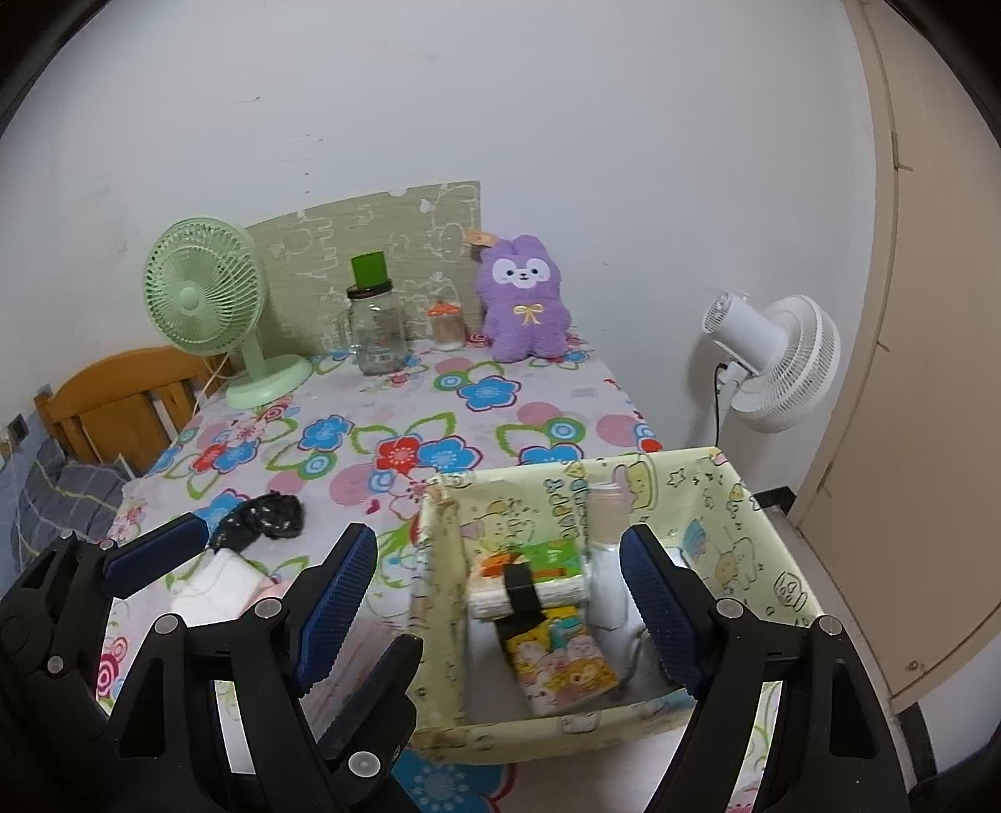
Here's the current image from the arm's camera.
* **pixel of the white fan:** (776, 363)
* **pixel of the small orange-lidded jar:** (446, 326)
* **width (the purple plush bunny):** 0.128 metres.
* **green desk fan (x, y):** (207, 294)
